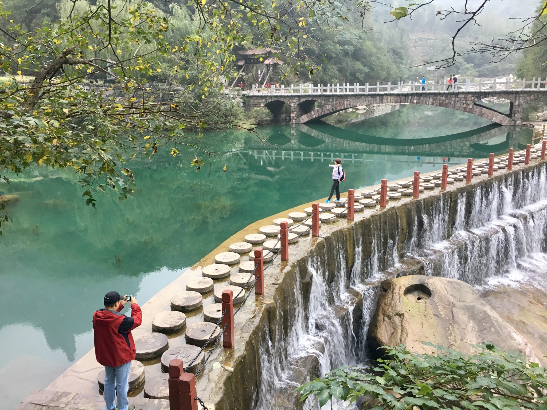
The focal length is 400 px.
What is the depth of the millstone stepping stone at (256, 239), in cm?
774.6
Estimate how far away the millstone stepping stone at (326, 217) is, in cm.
868.8
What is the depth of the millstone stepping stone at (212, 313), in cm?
524.6
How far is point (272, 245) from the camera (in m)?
7.184
